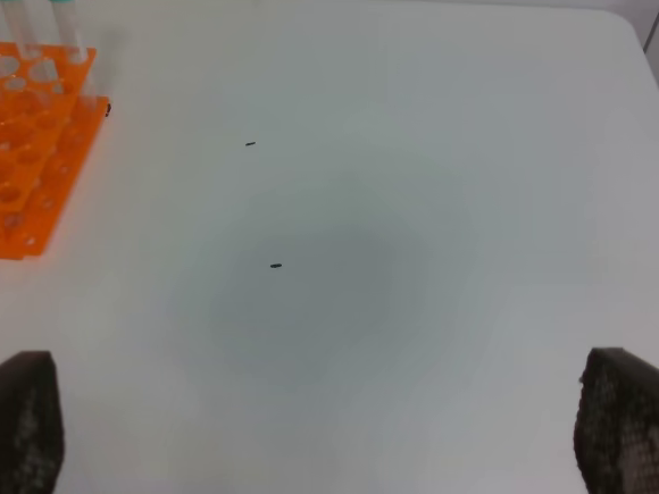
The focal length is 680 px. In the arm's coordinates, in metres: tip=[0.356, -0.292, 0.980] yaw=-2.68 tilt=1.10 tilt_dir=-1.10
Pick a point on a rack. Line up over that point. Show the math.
Rack: pixel (0, 166)
Going straight down, the gripper lands: below the picture
Offset right in the picture ≈ -0.200 m
Offset up in the picture ≈ 0.272 m
Picture right, in the arm's axes = (cos(yaw), sin(yaw)) = (cos(-2.68), sin(-2.68)) = (-0.895, -0.445)
Picture up, in the arm's axes = (-sin(yaw), cos(yaw)) = (0.445, -0.895)
Move = offset right * picture right + offset up * picture up = -0.200 * (-0.895, -0.445) + 0.272 * (0.445, -0.895) = (0.300, -0.154) m
Target = tip + move = (0.356, -0.292) + (0.300, -0.154) = (0.656, -0.446) m
Length of the move = sqrt(0.300^2 + (-0.154)^2) = 0.337 m
Already lined up (within 0.02 m)? 0.337 >= 0.02, so no
